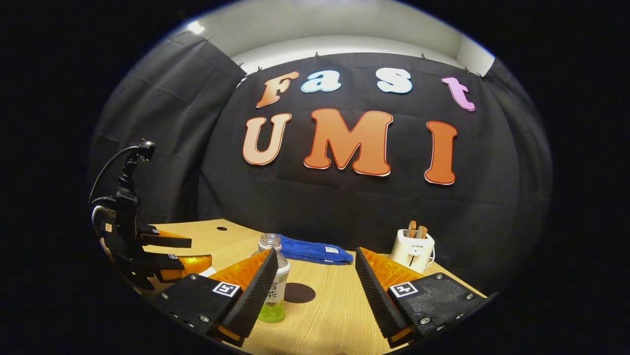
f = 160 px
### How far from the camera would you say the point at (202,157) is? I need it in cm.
92.1 cm

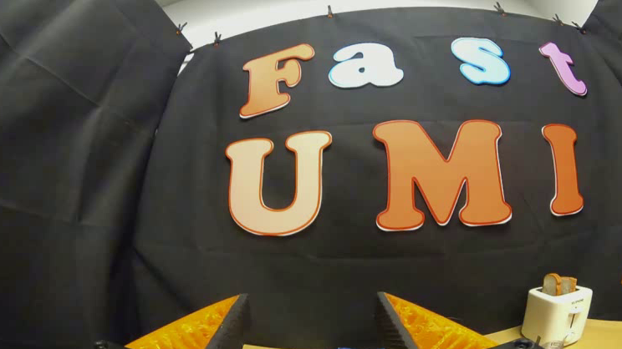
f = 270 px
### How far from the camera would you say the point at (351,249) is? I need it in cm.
61.2 cm

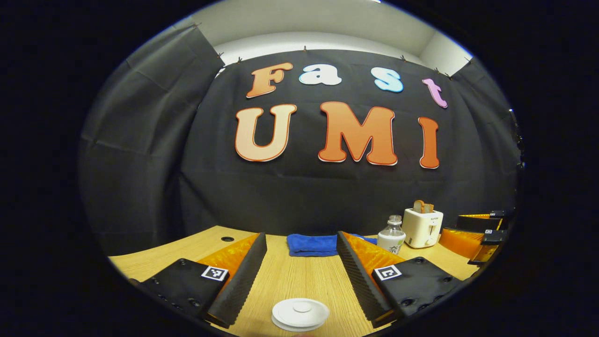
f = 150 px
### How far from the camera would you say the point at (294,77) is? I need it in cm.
68.0 cm

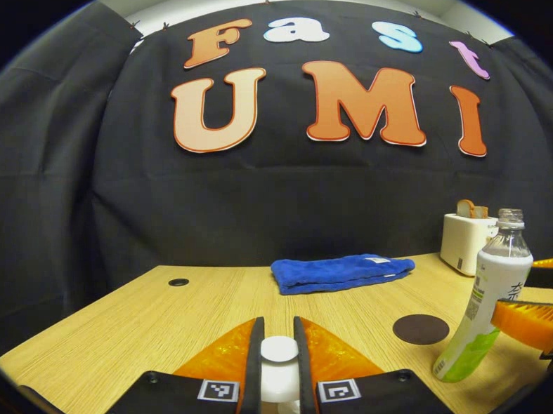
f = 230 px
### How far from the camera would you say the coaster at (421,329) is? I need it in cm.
24.4 cm

